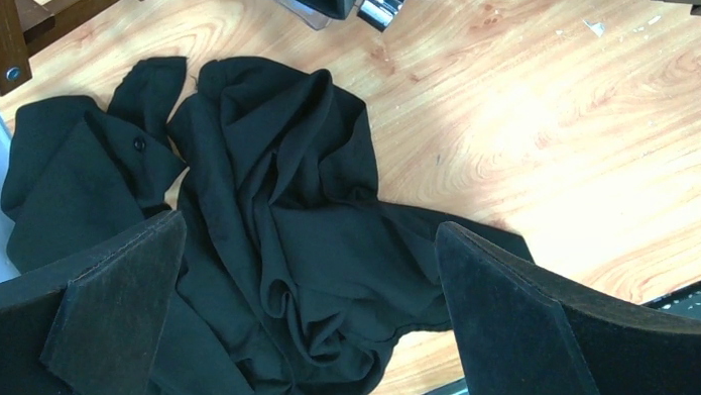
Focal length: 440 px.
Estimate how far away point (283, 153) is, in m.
0.310
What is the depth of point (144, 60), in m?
0.363
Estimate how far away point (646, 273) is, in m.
0.359
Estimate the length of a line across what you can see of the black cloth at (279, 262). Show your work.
Physical span ≈ 32.1 cm
Endpoints: (115, 93), (383, 370)
Apparent span = √((383 − 115)² + (370 − 93)²) = 385 px
